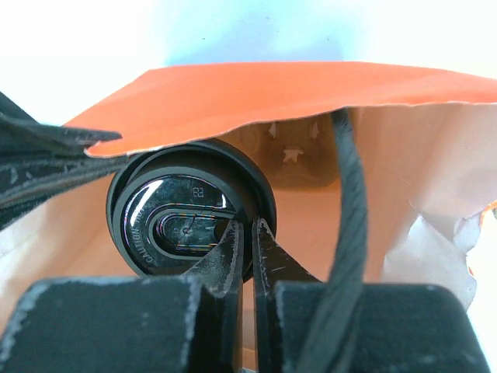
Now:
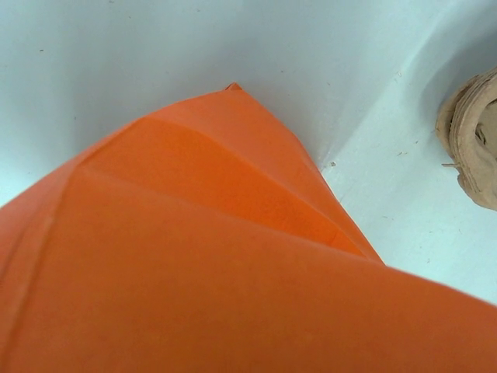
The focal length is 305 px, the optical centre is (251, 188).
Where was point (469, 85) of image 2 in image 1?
out of view
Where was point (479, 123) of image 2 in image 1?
out of view
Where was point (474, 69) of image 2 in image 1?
out of view
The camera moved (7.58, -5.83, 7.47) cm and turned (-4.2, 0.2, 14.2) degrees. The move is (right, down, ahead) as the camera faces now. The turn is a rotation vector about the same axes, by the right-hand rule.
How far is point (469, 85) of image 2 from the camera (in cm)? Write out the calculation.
Match in image 1: out of view, so can't triangulate
Depth by eye ≈ 19.3 cm
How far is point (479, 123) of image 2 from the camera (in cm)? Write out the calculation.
Match in image 1: out of view, so can't triangulate
Depth by eye ≈ 22.4 cm
